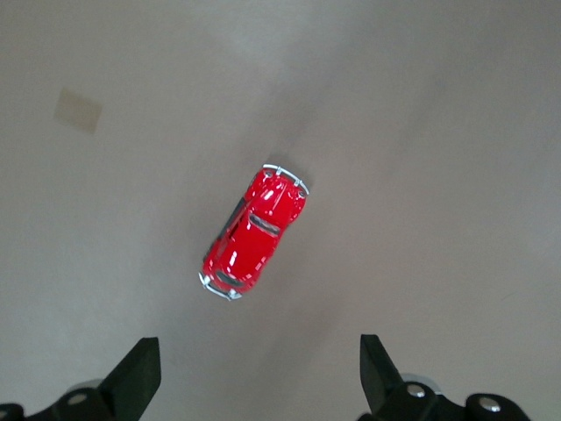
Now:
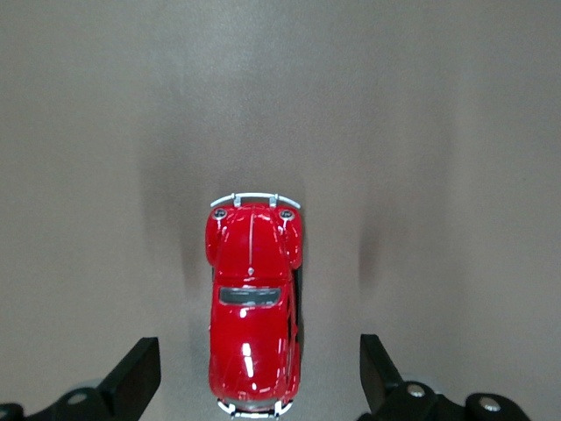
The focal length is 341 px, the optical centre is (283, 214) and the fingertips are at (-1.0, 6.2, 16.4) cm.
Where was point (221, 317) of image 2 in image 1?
[241, 229]
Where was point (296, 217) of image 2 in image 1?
[305, 198]
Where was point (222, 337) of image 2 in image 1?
[235, 239]
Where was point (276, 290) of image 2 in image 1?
[277, 229]
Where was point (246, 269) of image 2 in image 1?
[268, 211]
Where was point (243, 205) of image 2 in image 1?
[281, 176]
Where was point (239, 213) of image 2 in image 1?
[278, 180]
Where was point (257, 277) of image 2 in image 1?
[272, 218]
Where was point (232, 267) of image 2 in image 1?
[262, 206]
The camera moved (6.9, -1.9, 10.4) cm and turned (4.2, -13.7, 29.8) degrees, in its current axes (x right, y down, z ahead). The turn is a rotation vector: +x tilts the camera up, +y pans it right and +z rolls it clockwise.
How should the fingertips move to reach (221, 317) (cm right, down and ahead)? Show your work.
In image 1: (241, 229)
Lens distortion: small
Without the rotation = (241, 229) rotated by (-4.2, 13.7, -29.8) degrees = (339, 251)
Shift in x = 339 − 221 = 118 px
Pixels from centre = 339 − 283 = 56 px
Depth = (focal length × move right − pixels from centre × move ahead) ÷ shift = (341 × 6.9 − 56 × 10.4) ÷ 118 = (2352.9 − 582.4) ÷ 118 = 1770.5 ÷ 118 = 15.0 cm
Right of the camera = (x − centre x) × depth ÷ focal length = (221 − 283) × 15.0 ÷ 341 = -2.7 cm
Down from the camera = (y − centre y) × depth ÷ focal length = (317 − 214) × 15.0 ÷ 341 = 4.5 cm
From the fingertips = (right, down, depth) − fingertips = (-2.7, 4.5, 15.0) − (-1.0, 6.2, 16.4) = (-1.7, -1.7, -1.4) cm
Between the fingers? maybe
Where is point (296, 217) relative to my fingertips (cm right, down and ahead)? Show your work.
In image 1: (305, 198)
Lens distortion: small
Without the rotation = (305, 198) rotated by (-4.2, 13.7, -29.8) degrees = (381, 191)
Shift in x = 381 − 296 = 85 px
Pixels from centre = 381 − 283 = 98 px
Depth = (focal length × move right − pixels from centre × move ahead) ÷ shift = (341 × 6.9 − 98 × 10.4) ÷ 85 = (2352.9 − 1019.2) ÷ 85 = 1333.7 ÷ 85 = 15.7 cm
Right of the camera = (x − centre x) × depth ÷ focal length = (296 − 283) × 15.7 ÷ 341 = 0.6 cm
Down from the camera = (y − centre y) × depth ÷ focal length = (217 − 214) × 15.7 ÷ 341 = 0.1 cm
From the fingertips = (right, down, depth) − fingertips = (0.6, 0.1, 15.7) − (-1.0, 6.2, 16.4) = (1.6, -6.1, -0.7) cm
Between the fingers? no
